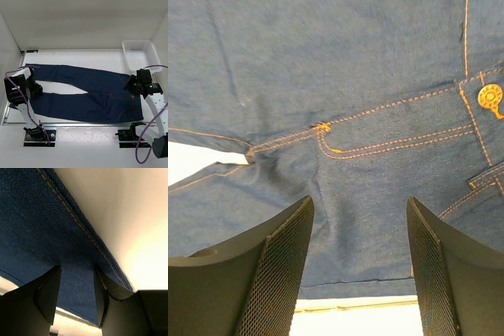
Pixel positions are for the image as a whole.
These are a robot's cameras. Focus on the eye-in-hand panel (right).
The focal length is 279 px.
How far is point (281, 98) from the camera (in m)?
0.30
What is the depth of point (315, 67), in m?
0.28
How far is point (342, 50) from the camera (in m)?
0.27
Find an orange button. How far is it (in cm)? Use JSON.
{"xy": [490, 96], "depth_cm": 23.7}
